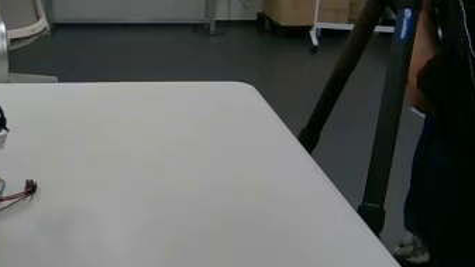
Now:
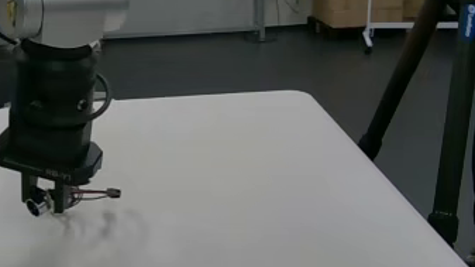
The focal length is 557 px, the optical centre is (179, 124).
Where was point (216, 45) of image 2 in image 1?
[166, 36]
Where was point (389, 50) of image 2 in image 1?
[333, 49]
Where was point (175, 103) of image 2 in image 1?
[122, 89]
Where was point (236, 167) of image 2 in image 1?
[178, 153]
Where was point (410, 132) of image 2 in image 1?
[349, 130]
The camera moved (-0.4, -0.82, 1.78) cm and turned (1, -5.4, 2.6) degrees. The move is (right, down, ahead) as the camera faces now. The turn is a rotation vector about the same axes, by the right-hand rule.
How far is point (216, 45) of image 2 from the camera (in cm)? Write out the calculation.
Same point in image 1: (166, 36)
Lens distortion: small
Corrected for the turn = (166, 36) rotated by (-1, 5.4, -2.6) degrees = (215, 45)
Shift in x = 215 - 216 = -1 px, too small to triangulate
Estimated depth ≈ 477.1 cm
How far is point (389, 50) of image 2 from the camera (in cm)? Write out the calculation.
Same point in image 1: (333, 49)
Lens distortion: small
Corrected for the turn = (333, 49) rotated by (-1, 5.4, -2.6) degrees = (387, 48)
Shift in x = 387 - 389 = -2 px, too small to triangulate
Estimated depth ≈ 443.2 cm
